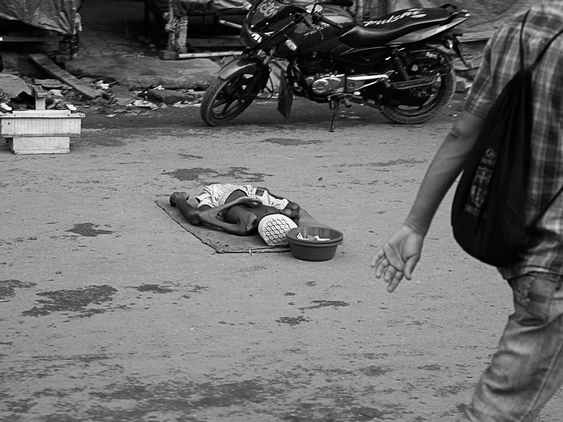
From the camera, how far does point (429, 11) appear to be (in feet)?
27.6

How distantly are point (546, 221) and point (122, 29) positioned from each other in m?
12.2

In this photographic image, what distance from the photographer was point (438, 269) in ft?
15.9

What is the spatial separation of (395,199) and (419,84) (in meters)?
2.67

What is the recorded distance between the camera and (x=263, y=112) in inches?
373

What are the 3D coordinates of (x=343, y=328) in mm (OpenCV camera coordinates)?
(287, 547, 3982)

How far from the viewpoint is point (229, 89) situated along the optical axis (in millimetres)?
8401

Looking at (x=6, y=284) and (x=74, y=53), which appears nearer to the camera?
(x=6, y=284)

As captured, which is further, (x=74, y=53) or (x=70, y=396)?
(x=74, y=53)

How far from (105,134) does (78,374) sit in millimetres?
5110

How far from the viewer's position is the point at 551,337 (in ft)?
6.77

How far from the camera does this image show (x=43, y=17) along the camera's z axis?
10919 mm

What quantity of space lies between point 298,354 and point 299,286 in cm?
86

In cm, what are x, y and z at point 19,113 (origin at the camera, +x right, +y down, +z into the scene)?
(-221, -82, 719)

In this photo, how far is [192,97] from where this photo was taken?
1006cm

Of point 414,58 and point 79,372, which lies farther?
point 414,58

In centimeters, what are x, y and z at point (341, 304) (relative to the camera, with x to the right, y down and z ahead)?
(30, 47, 429)

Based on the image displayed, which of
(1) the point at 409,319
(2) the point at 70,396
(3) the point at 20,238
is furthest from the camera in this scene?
(3) the point at 20,238

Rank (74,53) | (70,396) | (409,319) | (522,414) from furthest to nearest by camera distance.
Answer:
(74,53) > (409,319) > (70,396) > (522,414)

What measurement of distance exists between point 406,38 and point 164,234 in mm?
4017

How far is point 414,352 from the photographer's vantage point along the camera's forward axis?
3741 mm

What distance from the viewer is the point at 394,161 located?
7438 mm

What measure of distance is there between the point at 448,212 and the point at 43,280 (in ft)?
9.52
